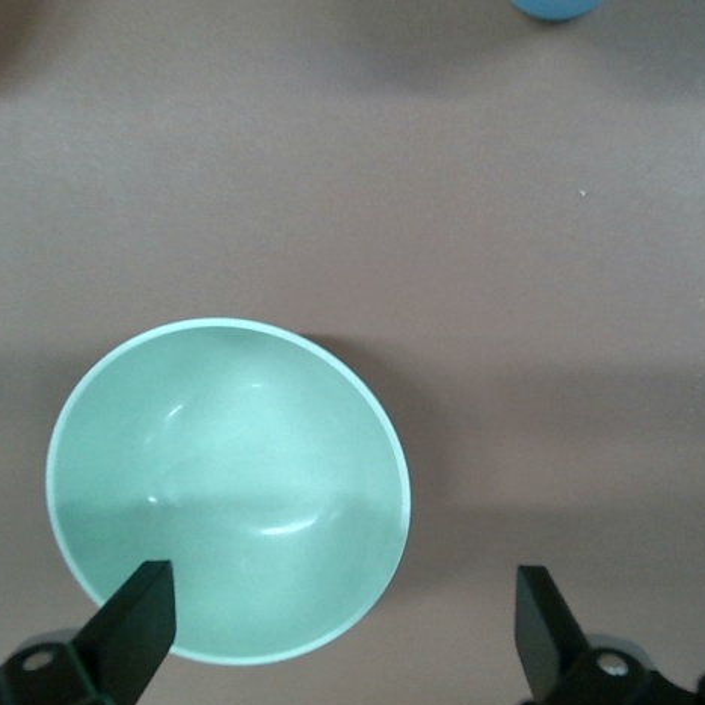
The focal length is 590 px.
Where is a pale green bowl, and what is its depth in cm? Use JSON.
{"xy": [219, 449], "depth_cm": 26.4}
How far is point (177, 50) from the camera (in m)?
0.236
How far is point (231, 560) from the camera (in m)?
0.264
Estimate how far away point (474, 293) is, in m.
0.250
